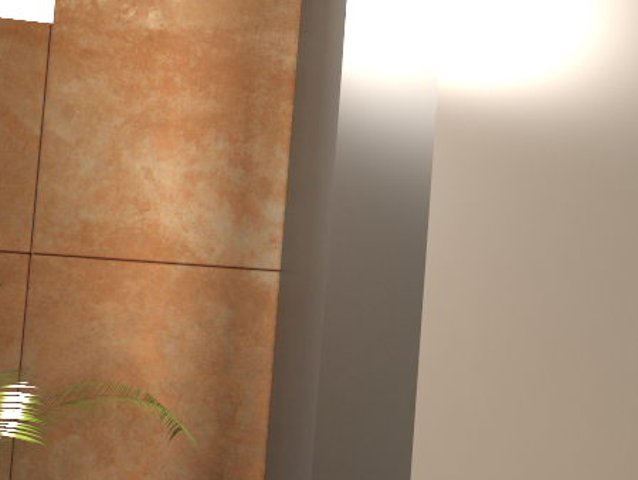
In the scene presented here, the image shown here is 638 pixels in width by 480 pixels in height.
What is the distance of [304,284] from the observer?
3.85 metres

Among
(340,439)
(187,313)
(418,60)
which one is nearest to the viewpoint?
(418,60)

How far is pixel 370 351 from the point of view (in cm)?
308

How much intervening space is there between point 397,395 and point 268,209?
49.0 inches

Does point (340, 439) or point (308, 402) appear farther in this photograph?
point (308, 402)

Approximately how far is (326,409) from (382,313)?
0.35m

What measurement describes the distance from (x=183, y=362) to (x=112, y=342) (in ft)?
0.78

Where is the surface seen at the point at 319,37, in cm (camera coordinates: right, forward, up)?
(0, 387, 63)

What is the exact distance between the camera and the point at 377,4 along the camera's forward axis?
124 inches

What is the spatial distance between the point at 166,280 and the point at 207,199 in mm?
288

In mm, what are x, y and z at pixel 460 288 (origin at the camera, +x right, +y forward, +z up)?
(258, 2361, -88)

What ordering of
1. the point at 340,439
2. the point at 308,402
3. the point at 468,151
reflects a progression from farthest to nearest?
the point at 308,402 > the point at 340,439 > the point at 468,151

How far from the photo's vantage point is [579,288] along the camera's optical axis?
1979 millimetres

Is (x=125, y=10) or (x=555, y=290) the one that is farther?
(x=125, y=10)

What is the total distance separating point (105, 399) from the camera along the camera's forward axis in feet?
12.9

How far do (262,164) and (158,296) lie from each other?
542 mm

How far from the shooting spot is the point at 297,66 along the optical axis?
4.08m

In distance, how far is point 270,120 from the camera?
4.06m

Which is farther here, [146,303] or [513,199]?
[146,303]

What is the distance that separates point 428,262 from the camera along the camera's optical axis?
2.50m

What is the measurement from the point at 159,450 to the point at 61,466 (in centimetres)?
31

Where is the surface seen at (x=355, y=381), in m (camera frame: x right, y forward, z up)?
(0.09, 3.13, -0.34)

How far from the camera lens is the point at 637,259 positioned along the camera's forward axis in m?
1.84
